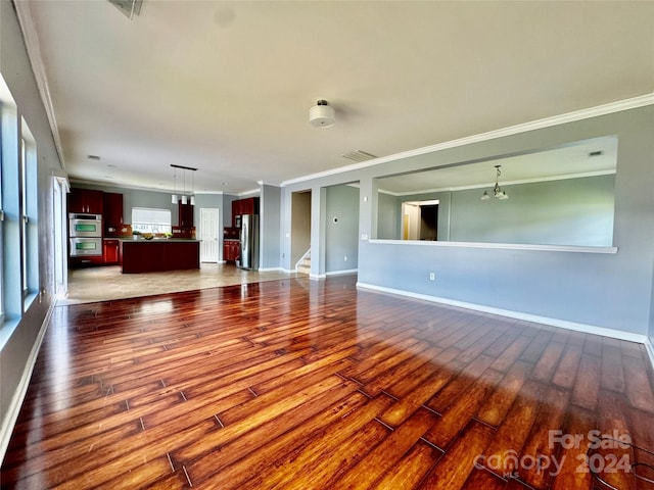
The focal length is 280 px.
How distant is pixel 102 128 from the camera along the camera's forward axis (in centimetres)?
388

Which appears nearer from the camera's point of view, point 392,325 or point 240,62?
point 240,62

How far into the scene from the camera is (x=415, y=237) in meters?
10.7

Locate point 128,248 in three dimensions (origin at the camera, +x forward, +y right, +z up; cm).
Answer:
(682, -491, -9)

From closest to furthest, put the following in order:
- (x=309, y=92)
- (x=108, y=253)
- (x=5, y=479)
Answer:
(x=5, y=479) → (x=309, y=92) → (x=108, y=253)

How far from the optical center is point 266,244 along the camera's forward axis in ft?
25.8

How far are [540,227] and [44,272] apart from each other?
8809 mm

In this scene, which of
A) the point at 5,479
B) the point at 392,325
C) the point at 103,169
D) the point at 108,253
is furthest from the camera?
the point at 108,253

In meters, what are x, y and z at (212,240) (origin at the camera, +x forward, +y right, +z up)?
(10.10, -4.20, 0.17)

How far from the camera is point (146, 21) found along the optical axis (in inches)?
75.1

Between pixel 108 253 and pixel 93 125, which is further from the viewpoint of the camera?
pixel 108 253

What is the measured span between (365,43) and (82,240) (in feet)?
31.0

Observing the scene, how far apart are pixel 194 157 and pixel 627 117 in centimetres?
625

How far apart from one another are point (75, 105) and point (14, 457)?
3.53 meters

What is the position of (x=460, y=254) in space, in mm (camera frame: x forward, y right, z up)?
(4320, 2085, -152)

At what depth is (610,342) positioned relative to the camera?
2920mm

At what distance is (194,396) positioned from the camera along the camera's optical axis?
72.1 inches

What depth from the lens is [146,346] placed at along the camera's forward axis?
262cm

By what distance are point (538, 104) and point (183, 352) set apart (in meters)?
4.36

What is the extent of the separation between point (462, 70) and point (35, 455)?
12.3 ft

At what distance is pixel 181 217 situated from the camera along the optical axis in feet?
32.0

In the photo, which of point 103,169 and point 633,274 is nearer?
point 633,274

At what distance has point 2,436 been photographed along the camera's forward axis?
1367mm
